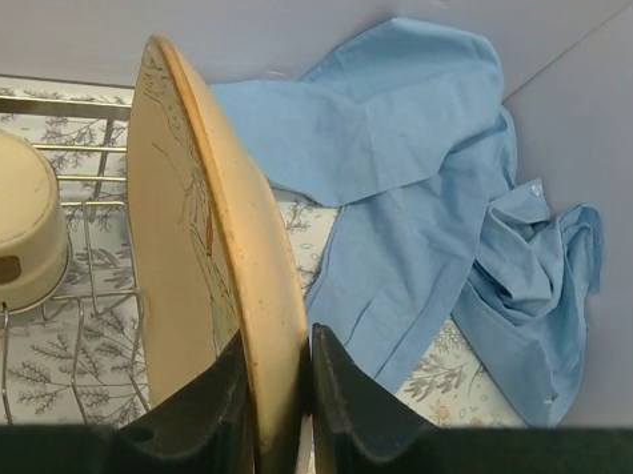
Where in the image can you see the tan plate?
(197,238)

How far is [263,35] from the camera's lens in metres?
0.435

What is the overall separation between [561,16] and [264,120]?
0.284 m

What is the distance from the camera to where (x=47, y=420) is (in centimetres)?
30.3

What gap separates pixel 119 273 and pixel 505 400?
14.19 inches

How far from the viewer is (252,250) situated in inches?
4.61

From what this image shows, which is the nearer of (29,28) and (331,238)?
(29,28)

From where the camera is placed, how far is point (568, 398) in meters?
0.499

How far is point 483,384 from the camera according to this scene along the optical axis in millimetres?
478

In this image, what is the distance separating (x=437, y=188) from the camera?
1.598 feet

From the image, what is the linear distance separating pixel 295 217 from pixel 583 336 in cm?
30.0

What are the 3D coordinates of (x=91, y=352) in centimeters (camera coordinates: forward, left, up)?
(32.9, 14.7, -7.5)

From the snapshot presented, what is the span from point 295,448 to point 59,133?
1.111 feet

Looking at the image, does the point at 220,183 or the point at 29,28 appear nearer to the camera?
the point at 220,183

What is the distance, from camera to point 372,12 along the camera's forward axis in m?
0.446

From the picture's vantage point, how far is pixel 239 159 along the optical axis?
0.132 m

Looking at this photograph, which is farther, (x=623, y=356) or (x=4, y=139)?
(x=623, y=356)

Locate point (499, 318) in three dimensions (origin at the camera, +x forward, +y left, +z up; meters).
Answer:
(0.452, -0.156, -0.071)
